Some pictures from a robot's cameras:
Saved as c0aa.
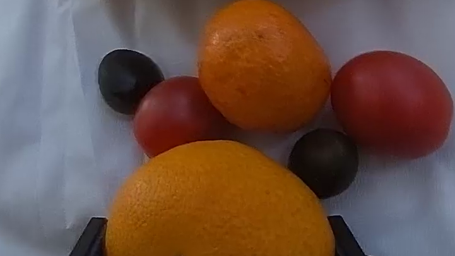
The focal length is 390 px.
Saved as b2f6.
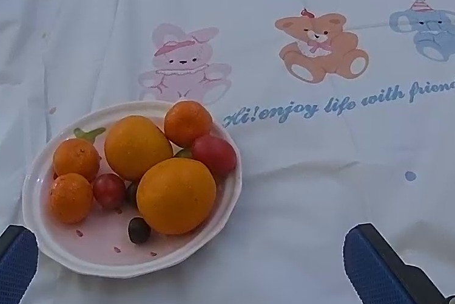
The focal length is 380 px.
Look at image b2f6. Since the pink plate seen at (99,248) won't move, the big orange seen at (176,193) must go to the left in the image to meet it.
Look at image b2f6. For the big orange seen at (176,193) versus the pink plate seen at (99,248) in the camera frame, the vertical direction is up.
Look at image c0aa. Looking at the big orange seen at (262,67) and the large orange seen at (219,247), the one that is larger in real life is the large orange.
